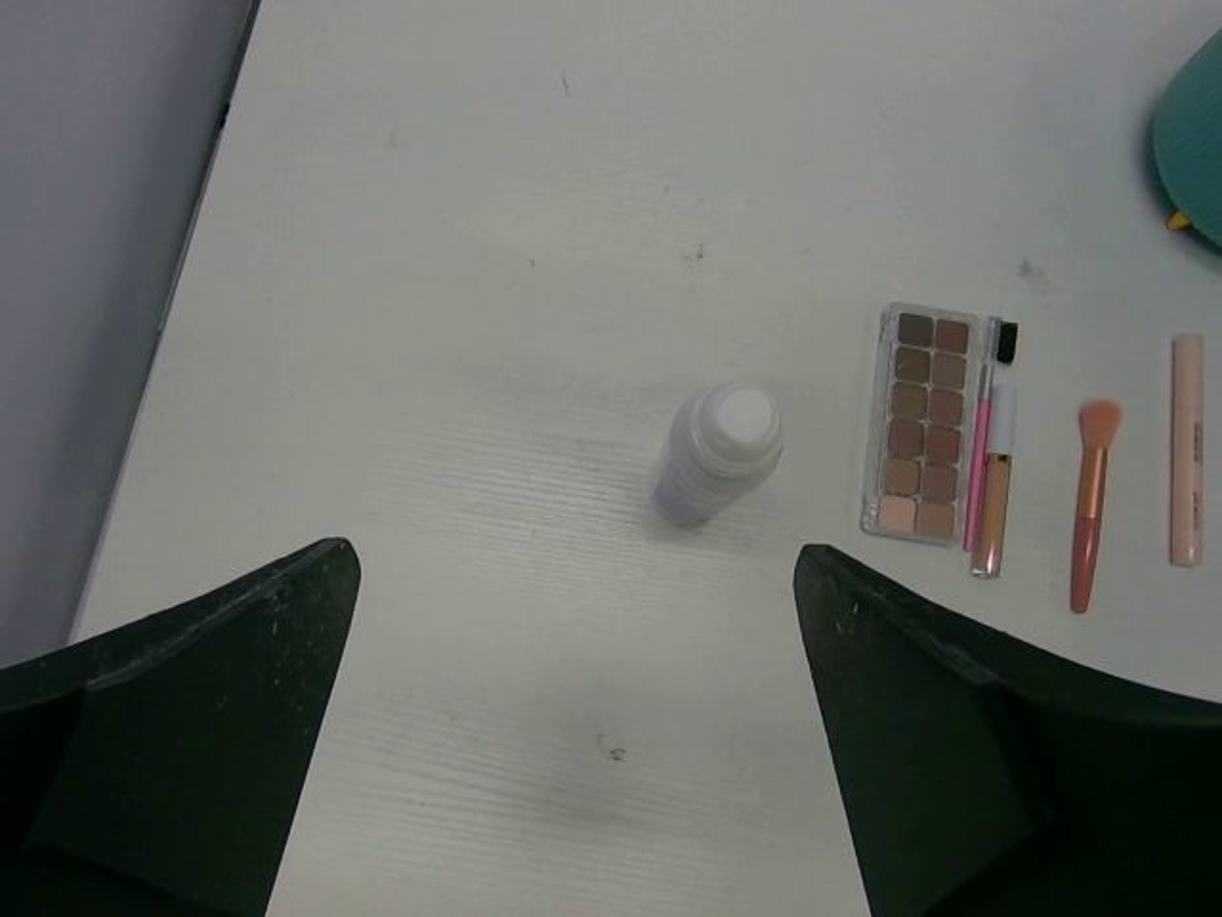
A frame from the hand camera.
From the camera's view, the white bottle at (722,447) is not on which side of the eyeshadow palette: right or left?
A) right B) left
A
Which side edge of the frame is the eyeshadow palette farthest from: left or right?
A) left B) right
A
